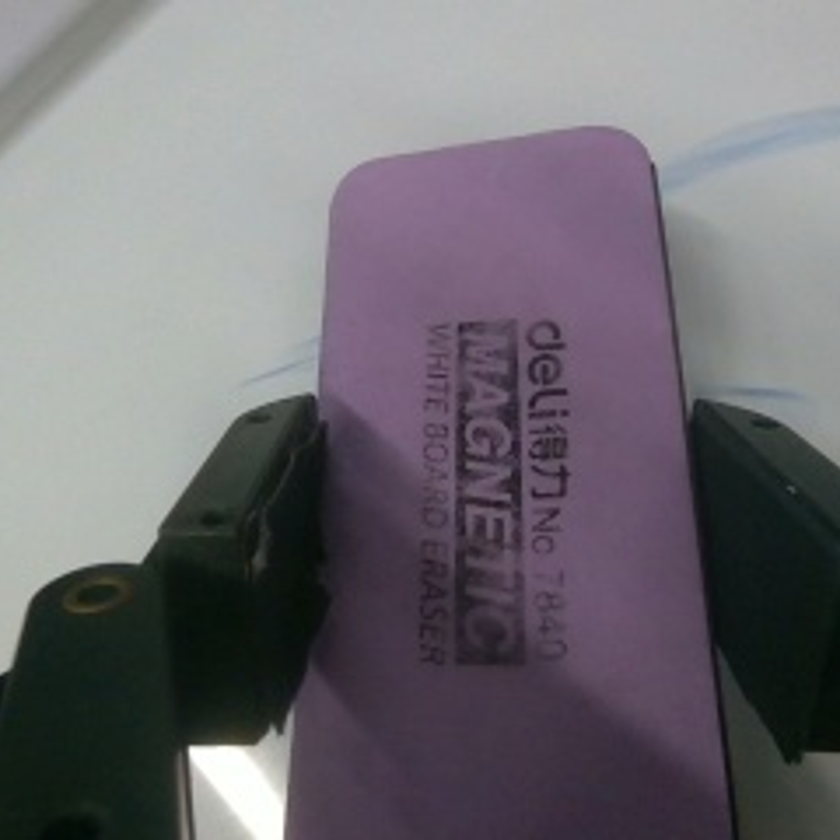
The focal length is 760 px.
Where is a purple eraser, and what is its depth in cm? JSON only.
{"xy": [505, 712], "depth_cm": 7.7}
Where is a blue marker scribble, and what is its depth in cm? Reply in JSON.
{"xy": [799, 131], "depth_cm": 14.0}
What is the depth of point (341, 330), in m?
0.10
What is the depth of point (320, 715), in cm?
8.1
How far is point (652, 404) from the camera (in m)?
0.09
